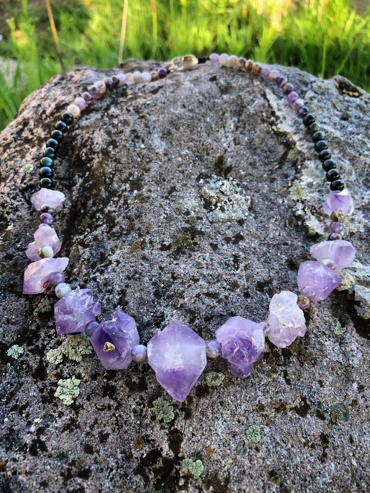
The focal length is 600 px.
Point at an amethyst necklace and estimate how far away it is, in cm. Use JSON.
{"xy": [176, 336], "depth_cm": 25.4}
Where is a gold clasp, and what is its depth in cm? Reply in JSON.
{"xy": [183, 63], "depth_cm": 36.7}
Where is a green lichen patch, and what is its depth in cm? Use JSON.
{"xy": [68, 390], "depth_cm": 24.9}
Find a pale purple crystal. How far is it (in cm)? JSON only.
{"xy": [177, 358], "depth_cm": 25.0}
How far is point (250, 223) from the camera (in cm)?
29.7
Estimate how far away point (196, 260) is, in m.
0.281
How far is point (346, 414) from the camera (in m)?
0.248
